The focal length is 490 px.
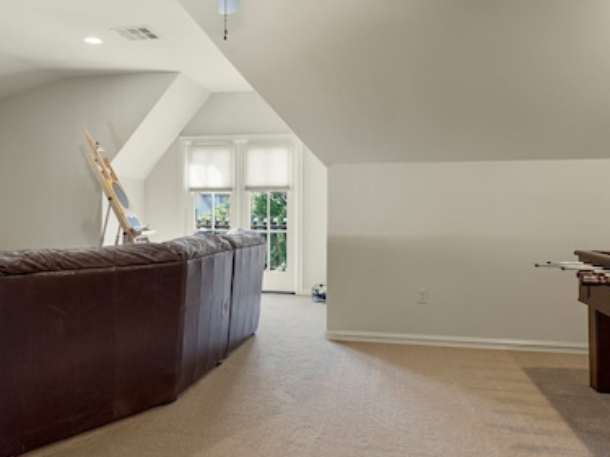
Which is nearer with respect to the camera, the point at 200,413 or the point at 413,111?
the point at 200,413

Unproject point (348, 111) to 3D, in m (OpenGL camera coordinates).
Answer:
(0.34, 0.93, -3.90)

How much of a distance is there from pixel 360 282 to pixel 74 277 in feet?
8.50

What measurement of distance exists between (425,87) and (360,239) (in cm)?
138

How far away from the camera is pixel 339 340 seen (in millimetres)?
4286

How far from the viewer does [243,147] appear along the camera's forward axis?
658cm

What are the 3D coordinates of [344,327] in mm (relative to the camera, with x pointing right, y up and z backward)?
(331, -860, -4341)

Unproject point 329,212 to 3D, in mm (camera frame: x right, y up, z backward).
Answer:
(207, 147, -4354)

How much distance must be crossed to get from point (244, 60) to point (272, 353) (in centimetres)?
225

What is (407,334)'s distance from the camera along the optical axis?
4.27m

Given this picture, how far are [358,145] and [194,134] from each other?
10.6ft

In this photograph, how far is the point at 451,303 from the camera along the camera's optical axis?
4.21 metres

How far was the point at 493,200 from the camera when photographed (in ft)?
13.6

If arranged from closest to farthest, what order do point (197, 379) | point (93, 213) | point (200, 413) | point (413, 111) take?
point (200, 413)
point (197, 379)
point (413, 111)
point (93, 213)

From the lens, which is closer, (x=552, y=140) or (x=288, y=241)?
(x=552, y=140)

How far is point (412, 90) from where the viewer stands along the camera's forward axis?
12.1 feet

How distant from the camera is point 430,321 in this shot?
13.9 feet

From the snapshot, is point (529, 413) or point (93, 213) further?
point (93, 213)

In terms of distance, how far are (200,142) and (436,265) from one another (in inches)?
149

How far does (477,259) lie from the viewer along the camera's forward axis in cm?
417

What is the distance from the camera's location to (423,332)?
426cm

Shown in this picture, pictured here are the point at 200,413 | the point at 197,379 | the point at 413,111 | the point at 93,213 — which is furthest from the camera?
the point at 93,213

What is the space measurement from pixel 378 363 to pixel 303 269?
2.88 m
